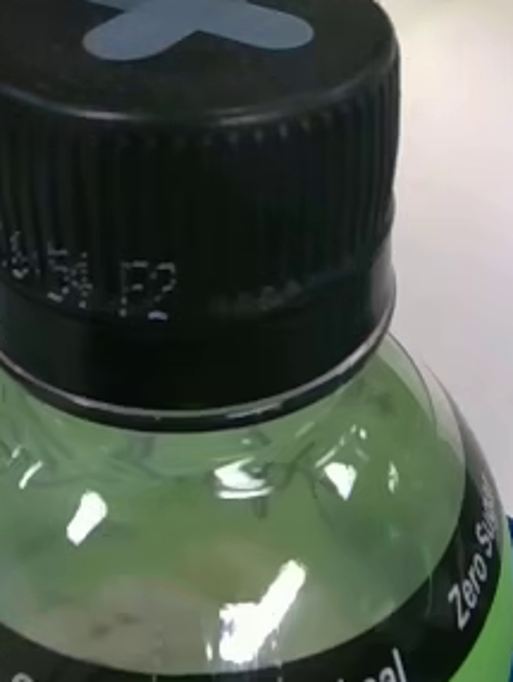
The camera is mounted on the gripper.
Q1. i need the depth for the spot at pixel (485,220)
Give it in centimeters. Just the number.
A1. 50.5

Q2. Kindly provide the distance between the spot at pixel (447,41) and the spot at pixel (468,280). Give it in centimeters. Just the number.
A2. 14.4

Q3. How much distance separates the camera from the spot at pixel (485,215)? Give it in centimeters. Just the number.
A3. 50.5

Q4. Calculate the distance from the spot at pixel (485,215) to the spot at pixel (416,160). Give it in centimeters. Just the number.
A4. 4.7

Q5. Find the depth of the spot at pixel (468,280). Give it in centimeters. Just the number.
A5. 49.5

